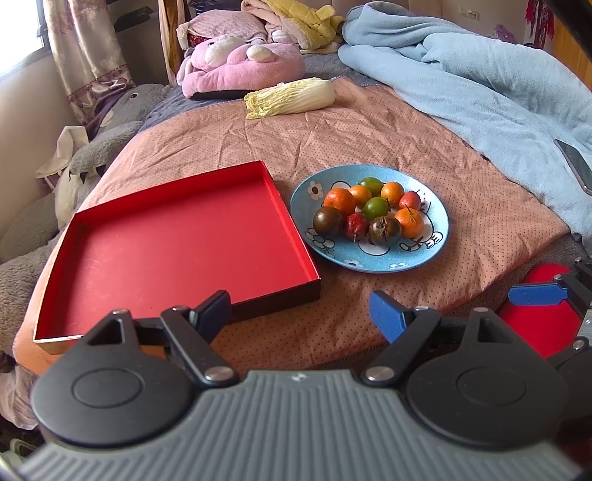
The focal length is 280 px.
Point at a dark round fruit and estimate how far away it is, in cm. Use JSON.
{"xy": [328, 221], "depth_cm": 31.8}
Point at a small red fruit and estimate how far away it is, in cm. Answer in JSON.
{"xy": [356, 222], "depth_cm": 31.5}
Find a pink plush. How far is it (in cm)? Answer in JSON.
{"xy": [222, 62], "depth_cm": 66.4}
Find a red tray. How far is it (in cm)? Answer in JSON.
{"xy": [148, 251], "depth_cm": 32.5}
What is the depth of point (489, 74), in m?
0.454
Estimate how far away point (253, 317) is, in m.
0.251
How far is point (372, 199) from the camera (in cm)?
34.9
